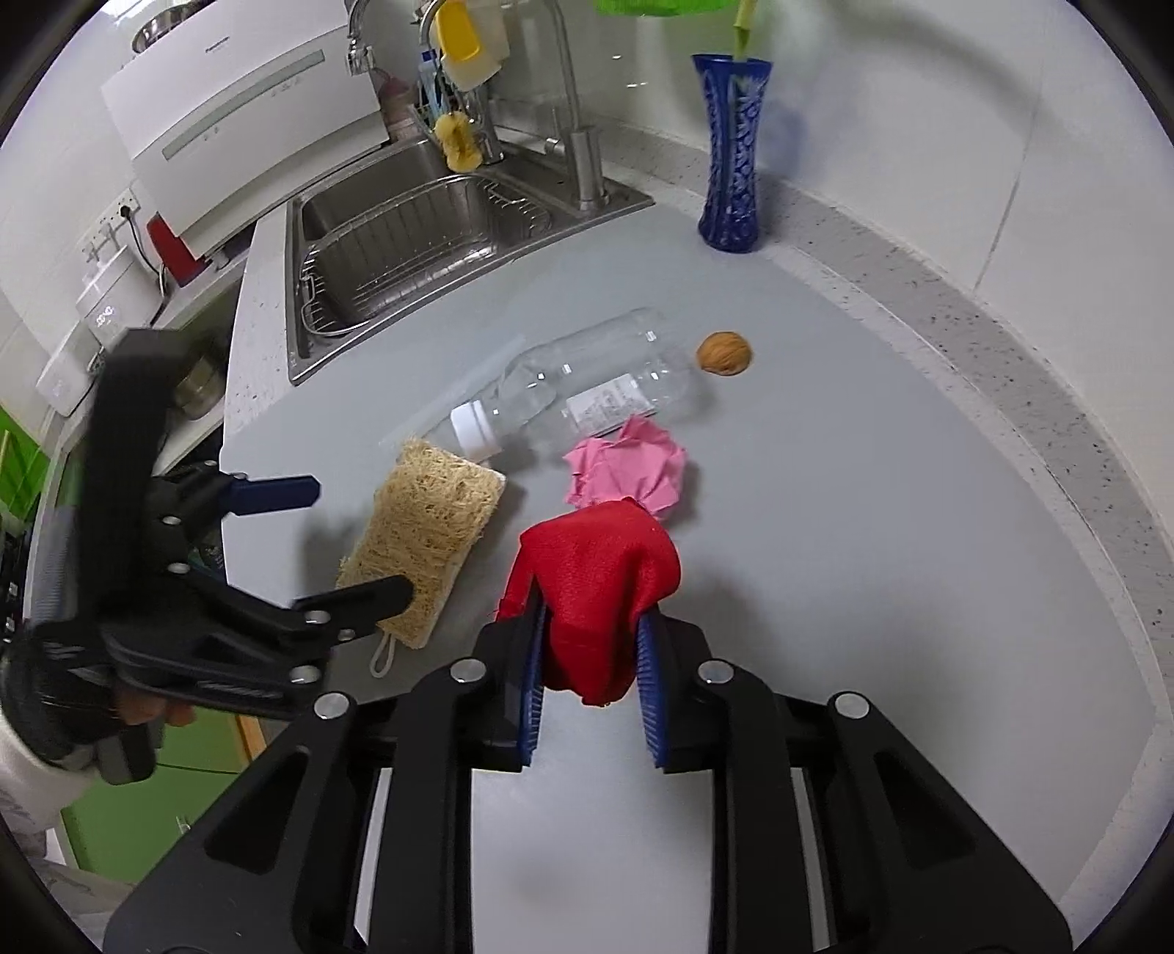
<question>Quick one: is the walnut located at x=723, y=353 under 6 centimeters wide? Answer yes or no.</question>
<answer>Yes.</answer>
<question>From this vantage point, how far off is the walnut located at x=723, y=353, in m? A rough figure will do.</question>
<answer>0.27 meters, roughly.</answer>
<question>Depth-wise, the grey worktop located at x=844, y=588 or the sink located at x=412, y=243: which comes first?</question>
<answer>The grey worktop, it seems.</answer>
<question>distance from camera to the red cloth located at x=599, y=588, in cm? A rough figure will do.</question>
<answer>9 centimeters or so.</answer>
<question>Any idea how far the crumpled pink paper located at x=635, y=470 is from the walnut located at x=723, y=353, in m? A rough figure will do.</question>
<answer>About 0.12 meters.</answer>
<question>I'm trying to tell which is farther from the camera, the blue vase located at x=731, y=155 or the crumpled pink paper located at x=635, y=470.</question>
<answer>It would be the blue vase.</answer>
